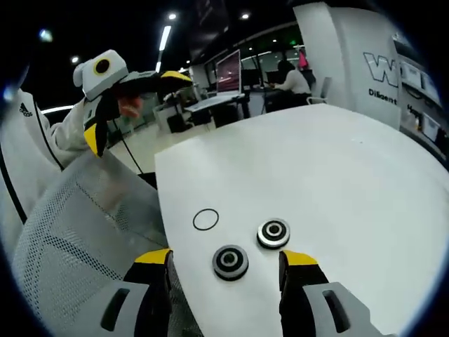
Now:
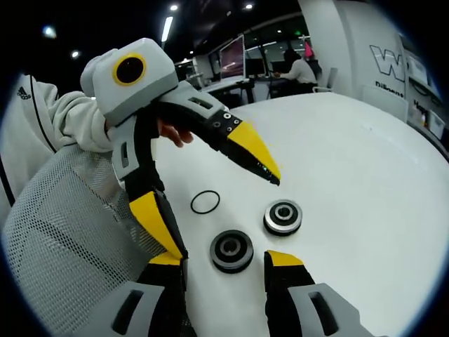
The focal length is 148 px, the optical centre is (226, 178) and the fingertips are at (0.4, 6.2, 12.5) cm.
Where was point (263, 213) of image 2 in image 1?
[256, 230]
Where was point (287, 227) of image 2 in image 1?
[277, 242]
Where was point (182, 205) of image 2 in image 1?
[185, 222]
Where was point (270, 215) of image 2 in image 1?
[262, 232]
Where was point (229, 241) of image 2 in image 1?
[227, 254]
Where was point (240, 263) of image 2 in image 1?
[238, 272]
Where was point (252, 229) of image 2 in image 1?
[247, 244]
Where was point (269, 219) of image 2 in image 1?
[262, 235]
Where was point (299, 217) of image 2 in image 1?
[288, 233]
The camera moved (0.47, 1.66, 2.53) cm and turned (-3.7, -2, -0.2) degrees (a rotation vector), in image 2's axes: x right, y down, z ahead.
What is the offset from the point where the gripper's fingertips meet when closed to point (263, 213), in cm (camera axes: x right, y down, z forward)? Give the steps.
In image 1: (256, 230)
Lens distortion: small
Corrected for the turn = (256, 230) rotated by (3.7, 2, 0.2) degrees = (261, 220)
Shift in y = 220 − 213 = 7 px, too small to triangulate
Depth by eye ≈ 17.4 cm
Right of the camera ≈ 4.5 cm
Down from the camera ≈ 4.2 cm
From the fingertips = (right, down, depth) − fingertips = (4.5, 4.2, 17.4) − (0.4, 6.2, 12.5) = (4.1, -2.0, 4.9) cm
Between the fingers? no
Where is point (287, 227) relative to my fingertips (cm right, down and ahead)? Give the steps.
In image 1: (277, 242)
Lens distortion: too large to triangulate
Depth by eye ≈ 13.2 cm
Right of the camera ≈ 6.0 cm
Down from the camera ≈ 4.9 cm
From the fingertips = (right, down, depth) − fingertips = (6.0, 4.9, 13.2) − (0.4, 6.2, 12.5) = (5.6, -1.3, 0.7) cm
Between the fingers? no
